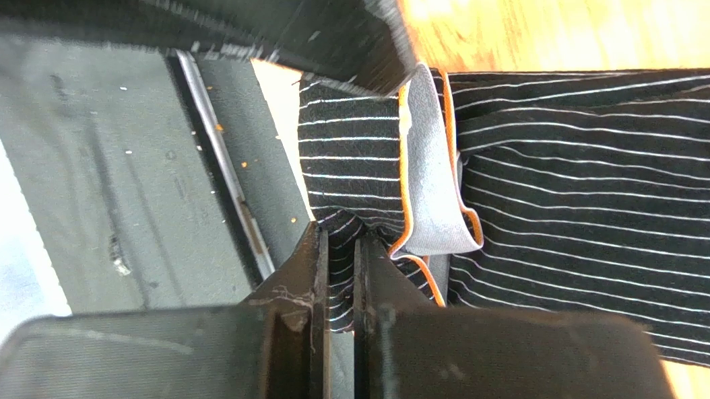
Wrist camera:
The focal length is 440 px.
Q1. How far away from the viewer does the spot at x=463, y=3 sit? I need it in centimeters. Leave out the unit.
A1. 14.4

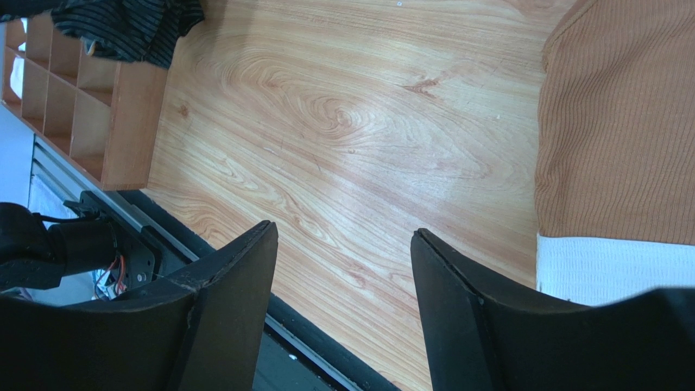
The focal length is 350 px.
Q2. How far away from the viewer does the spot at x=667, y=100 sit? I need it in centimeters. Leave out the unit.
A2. 15.9

